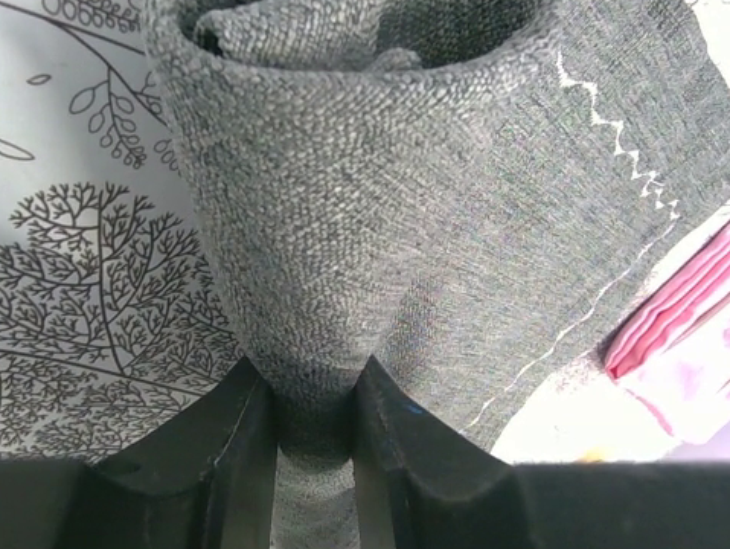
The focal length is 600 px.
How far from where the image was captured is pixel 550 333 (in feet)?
0.807

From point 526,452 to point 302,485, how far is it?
262mm

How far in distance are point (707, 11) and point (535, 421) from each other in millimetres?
230

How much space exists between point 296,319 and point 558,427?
1.040 feet

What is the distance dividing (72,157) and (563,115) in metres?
0.116

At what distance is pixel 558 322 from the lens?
9.65 inches

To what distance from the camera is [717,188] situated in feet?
0.823

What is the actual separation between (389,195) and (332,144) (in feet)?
0.046

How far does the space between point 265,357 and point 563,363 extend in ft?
0.680

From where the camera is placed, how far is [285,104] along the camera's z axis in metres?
0.071

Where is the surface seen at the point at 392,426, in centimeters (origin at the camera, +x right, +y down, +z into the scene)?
(0.4, 2.3, 9.1)

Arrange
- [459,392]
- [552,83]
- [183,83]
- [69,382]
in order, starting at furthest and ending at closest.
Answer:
[459,392], [552,83], [69,382], [183,83]

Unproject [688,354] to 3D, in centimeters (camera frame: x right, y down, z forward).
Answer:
(21.6, 5.4, 41.5)

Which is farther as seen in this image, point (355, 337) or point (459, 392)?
point (459, 392)

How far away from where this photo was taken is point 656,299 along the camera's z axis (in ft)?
0.983

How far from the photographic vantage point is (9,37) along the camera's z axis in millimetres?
76

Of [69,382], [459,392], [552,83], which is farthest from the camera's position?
[459,392]

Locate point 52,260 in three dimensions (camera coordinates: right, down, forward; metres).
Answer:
(-0.055, -0.003, 0.101)

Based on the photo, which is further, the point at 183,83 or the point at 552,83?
the point at 552,83

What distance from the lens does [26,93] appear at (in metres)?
0.082

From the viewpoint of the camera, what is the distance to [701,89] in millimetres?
189

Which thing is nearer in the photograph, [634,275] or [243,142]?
[243,142]

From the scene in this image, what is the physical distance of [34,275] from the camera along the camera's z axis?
10.1cm
